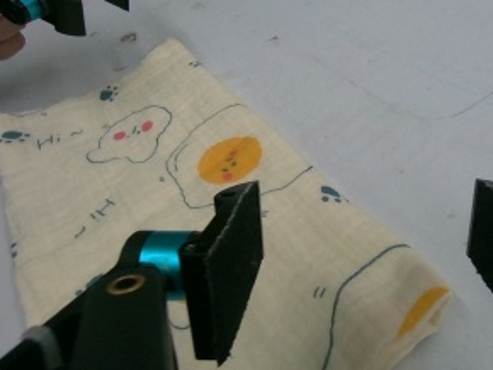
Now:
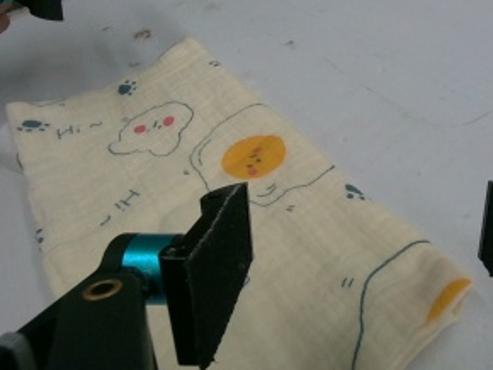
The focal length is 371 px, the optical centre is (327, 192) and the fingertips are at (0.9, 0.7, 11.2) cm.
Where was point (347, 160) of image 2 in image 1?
[327, 159]
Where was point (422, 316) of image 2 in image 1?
[395, 329]
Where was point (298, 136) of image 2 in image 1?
[275, 137]
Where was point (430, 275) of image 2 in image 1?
[405, 283]
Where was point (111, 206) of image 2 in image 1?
[86, 216]
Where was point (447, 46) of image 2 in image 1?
[437, 33]
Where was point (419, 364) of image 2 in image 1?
out of view
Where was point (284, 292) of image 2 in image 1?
[255, 304]
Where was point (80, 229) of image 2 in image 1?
[54, 242]
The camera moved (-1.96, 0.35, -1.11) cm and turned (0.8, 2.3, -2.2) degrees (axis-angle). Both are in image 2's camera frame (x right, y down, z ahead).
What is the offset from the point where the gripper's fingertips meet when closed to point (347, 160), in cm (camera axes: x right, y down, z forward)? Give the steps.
Same point in image 1: (327, 159)
Lens distortion: small
Corrected for the turn = (327, 159) rotated by (-0.8, -2.3, 2.2) degrees = (313, 164)
Shift in x = 313 - 347 = -34 px
Pixels from centre = 313 - 327 = -14 px
Depth = (focal length · move right - pixels from centre · move ahead) / shift = (371 · (-1.96) - (-14) · (-1.11)) / (-34) = (-727.16 - 15.54) / (-34) = -742.7 / (-34) = 21.8 cm
Right of the camera = (x - centre x) · depth / focal length = (347 - 327) · 21.8 / 371 = 1.2 cm
Down from the camera = (y - centre y) · depth / focal length = (160 - 192) · 21.8 / 371 = -1.9 cm
Offset = (right, down, depth) - fingertips = (1.2, -1.9, 21.8) - (0.9, 0.7, 11.2) = (0.3, -2.6, 10.6) cm
Between the fingers? no
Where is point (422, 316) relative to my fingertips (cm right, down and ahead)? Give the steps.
Same point in image 1: (395, 329)
Lens distortion: small
Corrected for the turn = (395, 329) rotated by (-0.8, -2.3, 2.2) degrees = (375, 336)
Shift in x = 375 - 422 = -47 px
Pixels from centre = 375 - 327 = 48 px
Depth = (focal length · move right - pixels from centre · move ahead) / shift = (371 · (-1.96) - 48 · (-1.11)) / (-47) = (-727.16 - (-53.28)) / (-47) = -673.88 / (-47) = 14.3 cm
Right of the camera = (x - centre x) · depth / focal length = (422 - 327) · 14.3 / 371 = 3.7 cm
Down from the camera = (y - centre y) · depth / focal length = (316 - 192) · 14.3 / 371 = 4.8 cm
Offset = (right, down, depth) - fingertips = (3.7, 4.8, 14.3) - (0.9, 0.7, 11.2) = (2.8, 4.1, 3.1) cm
Between the fingers? no
